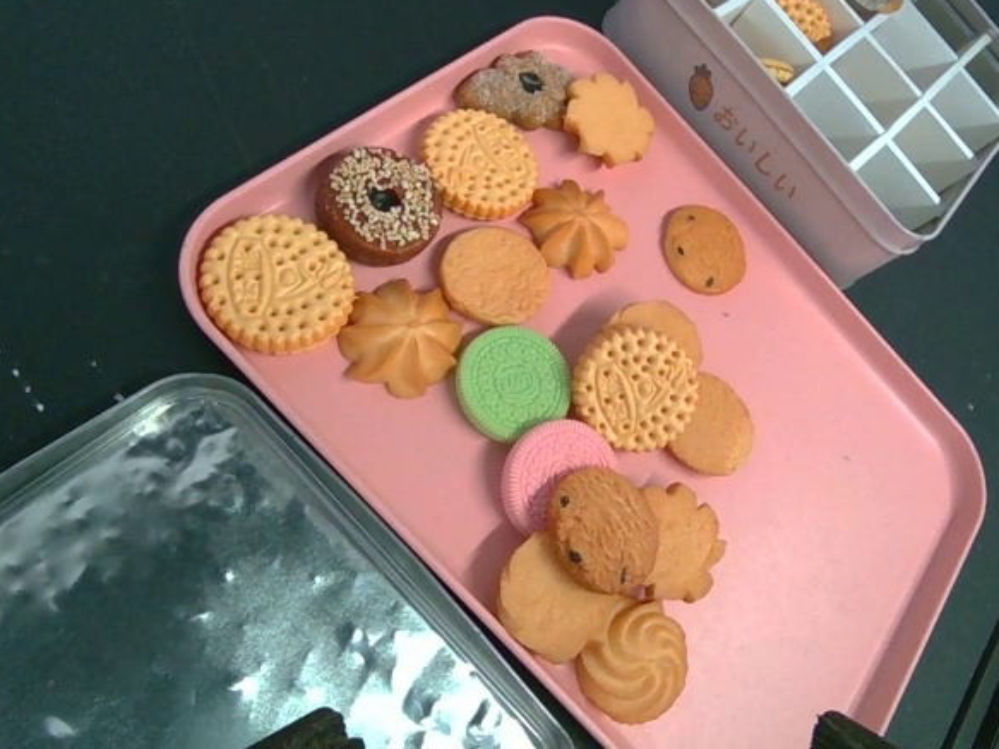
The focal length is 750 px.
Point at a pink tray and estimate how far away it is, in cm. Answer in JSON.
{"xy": [849, 508], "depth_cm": 32.4}
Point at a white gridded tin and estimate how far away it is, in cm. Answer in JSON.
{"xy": [859, 175], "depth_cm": 34.5}
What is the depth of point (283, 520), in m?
0.23
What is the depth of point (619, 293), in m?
0.31
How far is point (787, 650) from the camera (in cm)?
28.9
